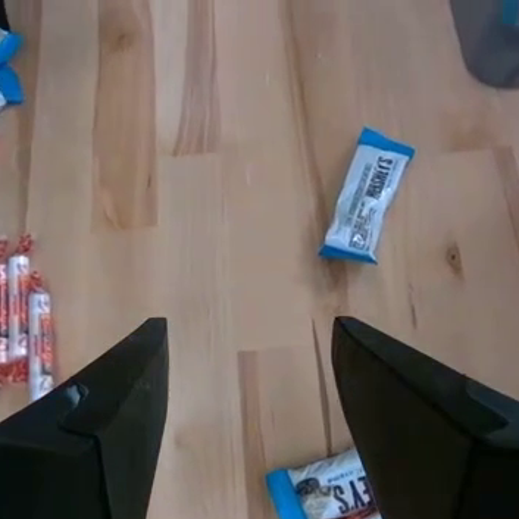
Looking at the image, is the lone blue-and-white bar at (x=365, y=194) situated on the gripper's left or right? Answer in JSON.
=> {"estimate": "right"}
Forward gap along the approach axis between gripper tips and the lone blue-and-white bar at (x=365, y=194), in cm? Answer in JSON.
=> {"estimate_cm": 17}
